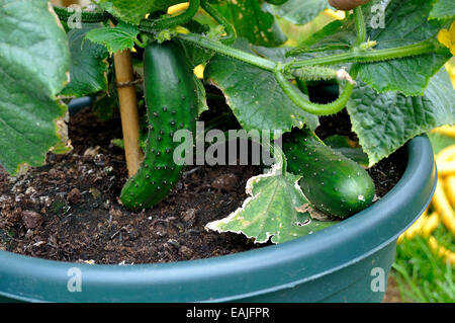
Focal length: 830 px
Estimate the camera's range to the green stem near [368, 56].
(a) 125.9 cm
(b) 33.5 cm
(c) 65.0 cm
c
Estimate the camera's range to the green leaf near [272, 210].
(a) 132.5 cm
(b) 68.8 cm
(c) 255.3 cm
b
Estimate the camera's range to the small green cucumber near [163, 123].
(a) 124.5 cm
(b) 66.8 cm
b
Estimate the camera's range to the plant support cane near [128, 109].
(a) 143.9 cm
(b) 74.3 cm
b
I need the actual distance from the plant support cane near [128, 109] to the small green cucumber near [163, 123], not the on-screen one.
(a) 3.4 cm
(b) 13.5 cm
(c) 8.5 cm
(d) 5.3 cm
c
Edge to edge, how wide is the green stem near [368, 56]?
0.8 cm
